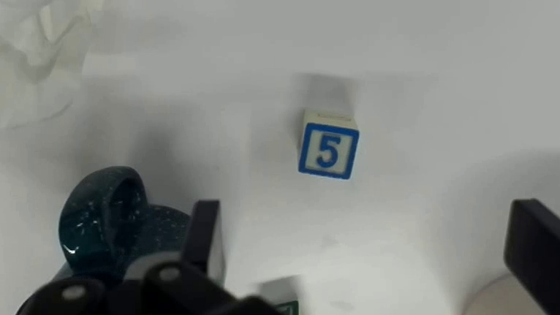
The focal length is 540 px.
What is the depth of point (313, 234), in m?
0.347
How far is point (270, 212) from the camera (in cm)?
34.3
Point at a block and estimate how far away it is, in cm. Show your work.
Position in the image: (330, 129)
Edges: (323, 176), (333, 113)
Span in pixels = √((333 − 323)² + (176 − 113)²) = 64 px
Real span ≈ 3.8 cm
Depth = focal length × real span / span in pixels = 540 × 3.8 / 64 = 32.1 cm
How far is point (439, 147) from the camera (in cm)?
32.2
